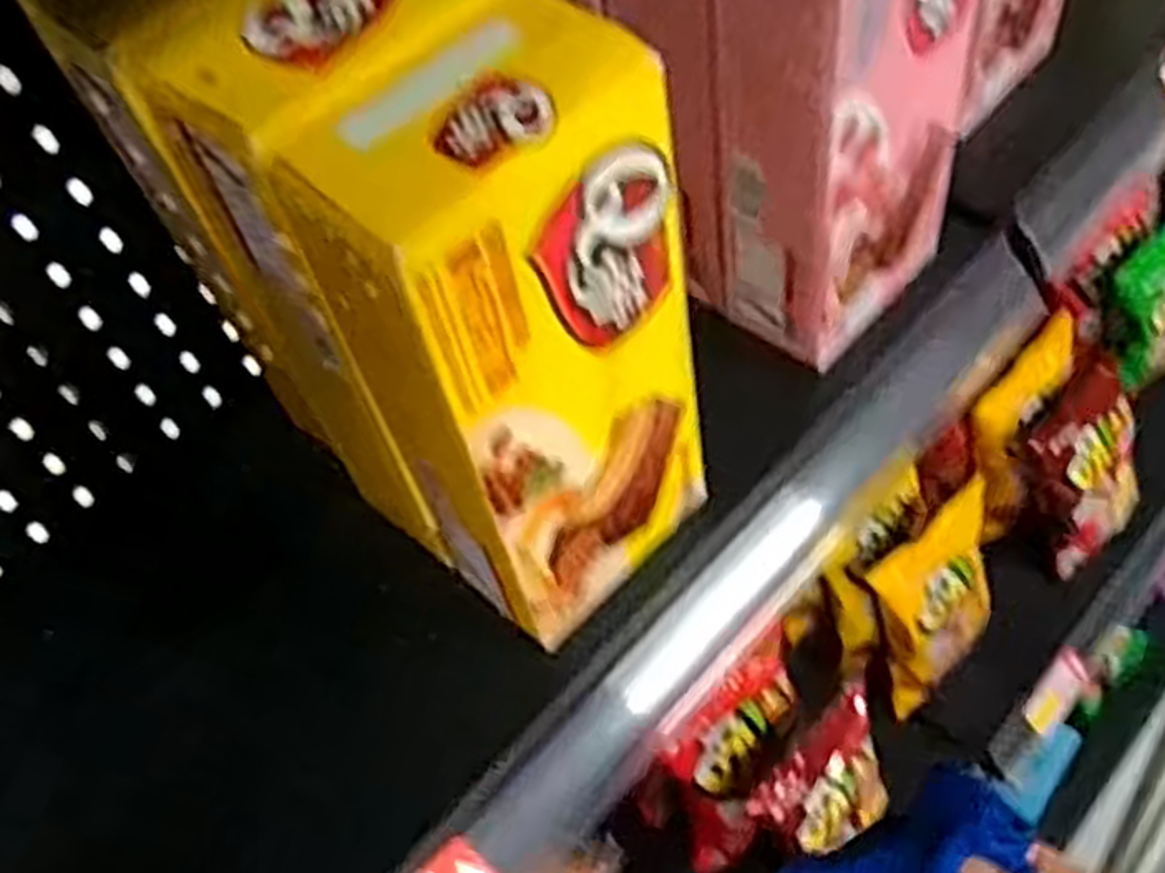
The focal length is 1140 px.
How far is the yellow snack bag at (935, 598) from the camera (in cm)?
107.9
